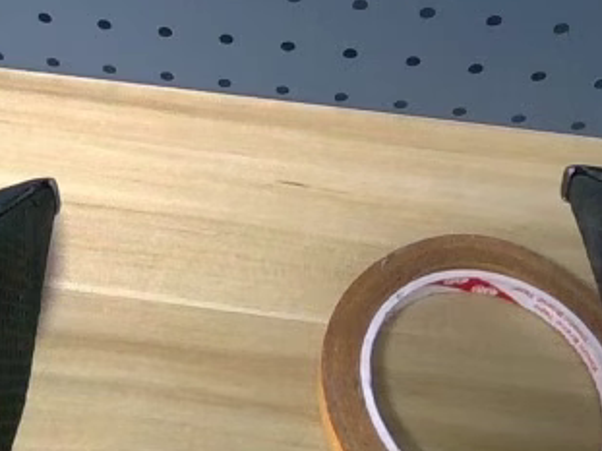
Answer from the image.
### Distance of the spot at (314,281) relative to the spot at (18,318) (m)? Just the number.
0.19

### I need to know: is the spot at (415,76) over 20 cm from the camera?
yep

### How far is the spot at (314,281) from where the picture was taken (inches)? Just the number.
11

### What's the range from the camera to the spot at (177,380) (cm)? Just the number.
25

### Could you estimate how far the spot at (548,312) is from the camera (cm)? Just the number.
27

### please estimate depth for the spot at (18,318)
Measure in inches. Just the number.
3

